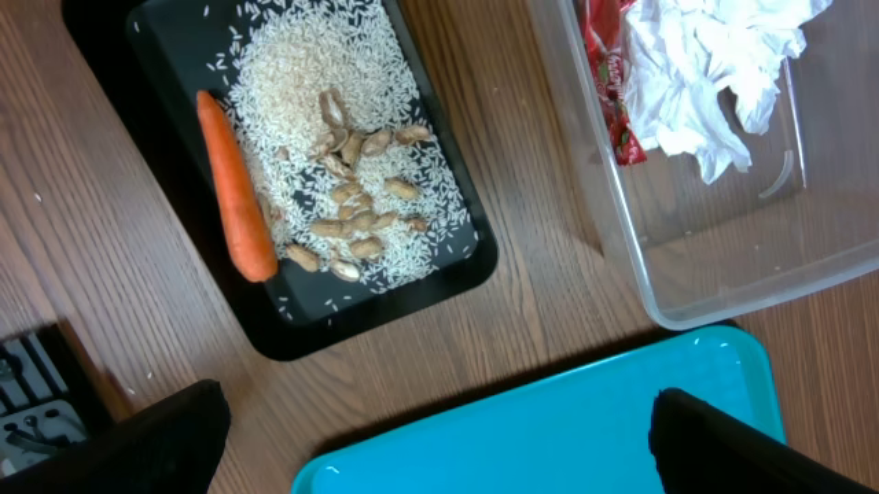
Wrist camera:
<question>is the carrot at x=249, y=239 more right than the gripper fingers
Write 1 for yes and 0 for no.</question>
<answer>0</answer>
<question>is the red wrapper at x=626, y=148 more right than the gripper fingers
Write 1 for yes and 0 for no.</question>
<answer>1</answer>
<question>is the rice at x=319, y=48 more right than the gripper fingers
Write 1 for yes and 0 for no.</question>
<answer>0</answer>
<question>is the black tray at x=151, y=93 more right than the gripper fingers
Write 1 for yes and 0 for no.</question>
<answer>0</answer>
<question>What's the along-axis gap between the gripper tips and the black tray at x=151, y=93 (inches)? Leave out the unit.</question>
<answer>9.6</answer>
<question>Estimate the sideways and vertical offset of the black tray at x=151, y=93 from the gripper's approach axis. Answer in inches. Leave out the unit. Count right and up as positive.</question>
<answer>-7.8, 1.4</answer>
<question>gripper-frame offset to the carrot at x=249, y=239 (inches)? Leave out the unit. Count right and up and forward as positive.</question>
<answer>-5.2, -2.3, 8.2</answer>
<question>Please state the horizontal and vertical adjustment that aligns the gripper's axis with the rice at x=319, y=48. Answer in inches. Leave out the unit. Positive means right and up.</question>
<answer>-3.2, 2.4</answer>
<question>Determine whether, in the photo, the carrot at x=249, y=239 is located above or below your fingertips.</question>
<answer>above</answer>
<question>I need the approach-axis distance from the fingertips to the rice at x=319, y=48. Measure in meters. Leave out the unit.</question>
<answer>0.254</answer>
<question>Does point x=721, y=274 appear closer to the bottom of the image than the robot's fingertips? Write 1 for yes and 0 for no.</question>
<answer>0</answer>
